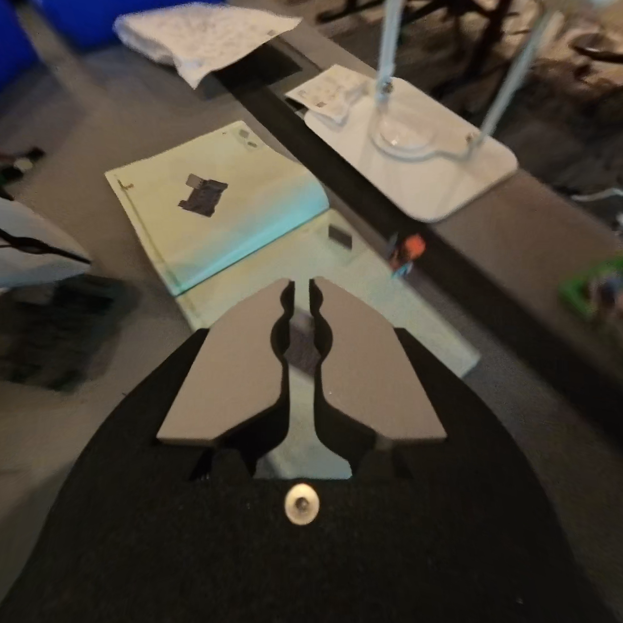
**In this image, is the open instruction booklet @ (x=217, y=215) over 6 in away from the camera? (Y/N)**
Y

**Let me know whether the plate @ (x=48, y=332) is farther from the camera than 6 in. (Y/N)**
Y

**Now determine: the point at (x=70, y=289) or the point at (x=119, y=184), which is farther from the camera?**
point at (x=119, y=184)

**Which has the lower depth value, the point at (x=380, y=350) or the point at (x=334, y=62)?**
point at (x=380, y=350)

